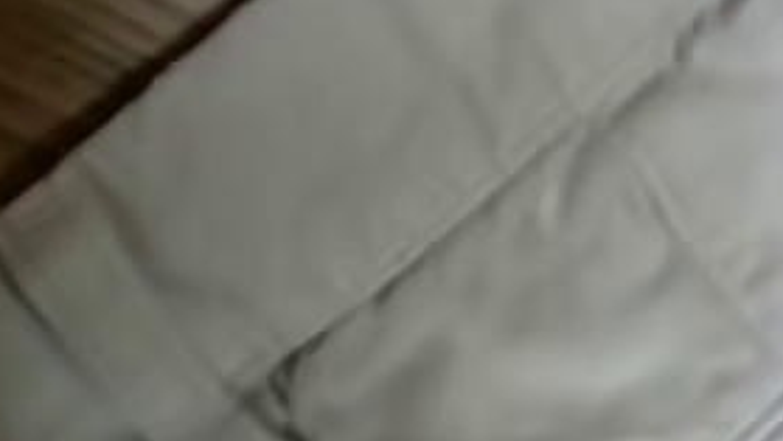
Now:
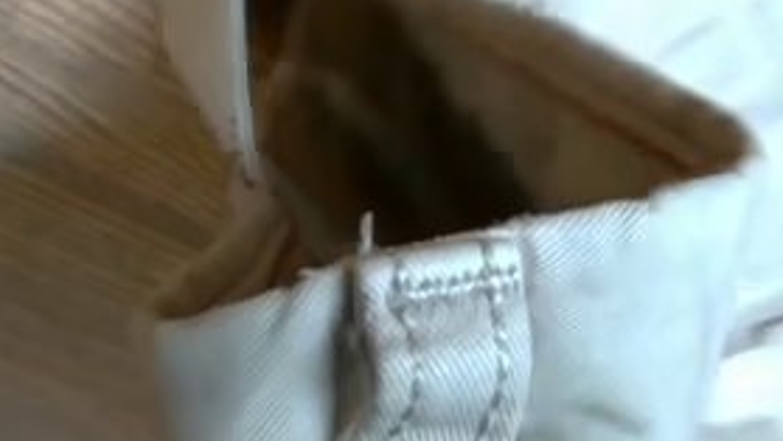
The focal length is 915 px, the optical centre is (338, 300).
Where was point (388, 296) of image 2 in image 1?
moved
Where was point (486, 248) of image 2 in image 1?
moved
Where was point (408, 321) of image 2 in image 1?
moved
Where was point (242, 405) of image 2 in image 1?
moved
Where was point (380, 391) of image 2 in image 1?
moved
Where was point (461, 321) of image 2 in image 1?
moved
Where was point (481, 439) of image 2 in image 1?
moved
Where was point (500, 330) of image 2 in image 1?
moved
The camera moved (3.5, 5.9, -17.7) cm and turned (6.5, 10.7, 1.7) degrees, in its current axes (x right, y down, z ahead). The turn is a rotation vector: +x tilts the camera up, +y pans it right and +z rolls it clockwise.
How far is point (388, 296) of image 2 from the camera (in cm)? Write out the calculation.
Match in image 1: it moved, so can't triangulate
Estimated depth ≈ 7.3 cm
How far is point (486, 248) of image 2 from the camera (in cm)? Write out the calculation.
Match in image 1: it moved, so can't triangulate
Estimated depth ≈ 7.4 cm
